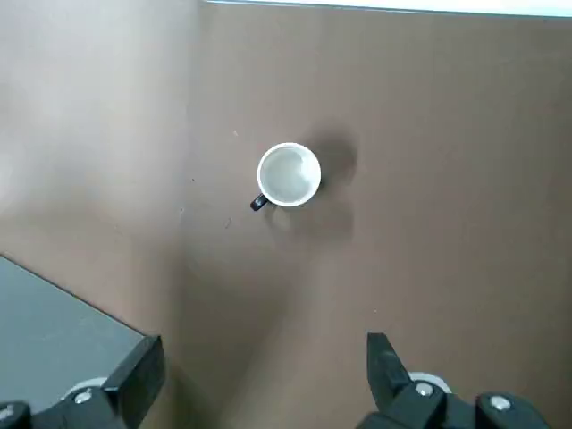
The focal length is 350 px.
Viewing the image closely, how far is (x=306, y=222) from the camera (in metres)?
0.61

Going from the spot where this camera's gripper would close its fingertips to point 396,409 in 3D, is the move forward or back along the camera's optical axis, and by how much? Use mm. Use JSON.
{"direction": "back", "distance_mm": 69}

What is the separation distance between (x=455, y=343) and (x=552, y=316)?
0.19 metres

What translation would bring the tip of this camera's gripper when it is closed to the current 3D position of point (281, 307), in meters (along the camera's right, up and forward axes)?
(-0.001, -0.109, 0.462)

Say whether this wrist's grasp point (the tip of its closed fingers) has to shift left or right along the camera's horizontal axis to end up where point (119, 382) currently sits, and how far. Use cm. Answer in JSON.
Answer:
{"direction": "left", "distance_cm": 4.3}

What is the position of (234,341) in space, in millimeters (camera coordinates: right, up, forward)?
(-94, -226, 619)

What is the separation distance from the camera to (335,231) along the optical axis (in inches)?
24.07

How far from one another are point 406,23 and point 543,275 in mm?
515

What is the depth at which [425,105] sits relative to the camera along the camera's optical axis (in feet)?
1.97

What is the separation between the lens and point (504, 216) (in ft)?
2.03

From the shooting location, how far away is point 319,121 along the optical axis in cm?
59.8

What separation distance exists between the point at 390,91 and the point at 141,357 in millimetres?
593

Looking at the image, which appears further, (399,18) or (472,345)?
(472,345)

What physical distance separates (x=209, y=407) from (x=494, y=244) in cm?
59.6

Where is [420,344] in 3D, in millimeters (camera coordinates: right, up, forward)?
(244, -235, 629)

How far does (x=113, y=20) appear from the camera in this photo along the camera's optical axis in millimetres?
576

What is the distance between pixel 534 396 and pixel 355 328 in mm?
362

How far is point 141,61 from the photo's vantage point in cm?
58.2

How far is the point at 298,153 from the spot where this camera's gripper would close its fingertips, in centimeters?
43.3

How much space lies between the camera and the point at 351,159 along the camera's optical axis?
0.60m

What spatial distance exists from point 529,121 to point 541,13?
0.603ft

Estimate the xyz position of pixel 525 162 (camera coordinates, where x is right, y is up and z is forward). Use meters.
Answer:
(0.426, 0.096, 0.613)

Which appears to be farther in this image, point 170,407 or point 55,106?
point 170,407

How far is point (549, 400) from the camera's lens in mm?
641
